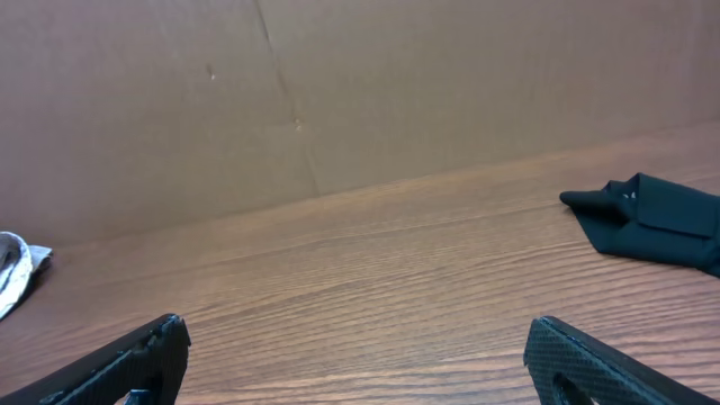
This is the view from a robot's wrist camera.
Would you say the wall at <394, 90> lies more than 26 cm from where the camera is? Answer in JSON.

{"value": true}

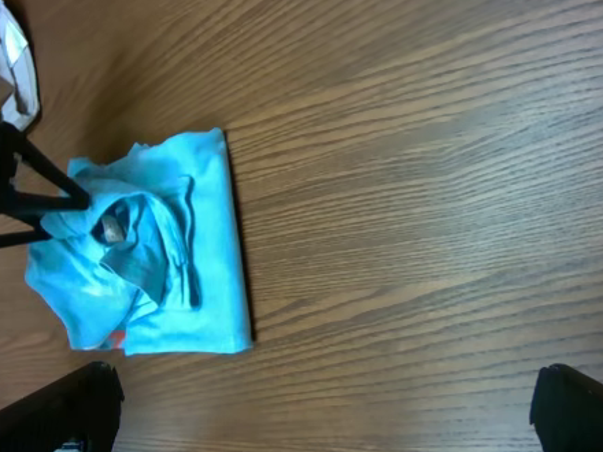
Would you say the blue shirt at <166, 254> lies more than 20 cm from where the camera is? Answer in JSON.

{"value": true}

